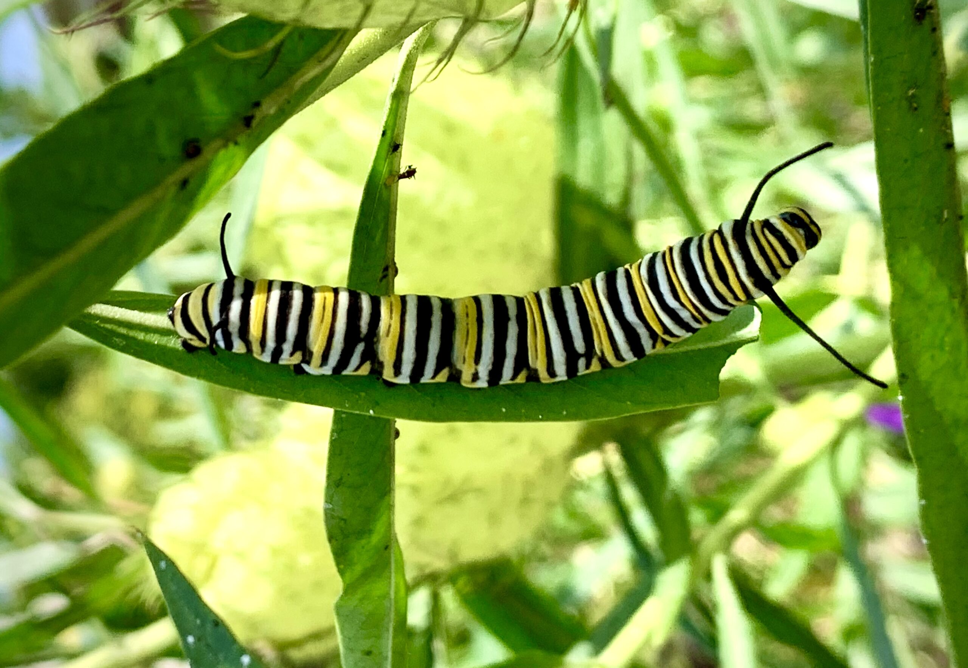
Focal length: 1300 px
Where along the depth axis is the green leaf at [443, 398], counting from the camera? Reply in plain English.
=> Its depth is about 8.8 cm.
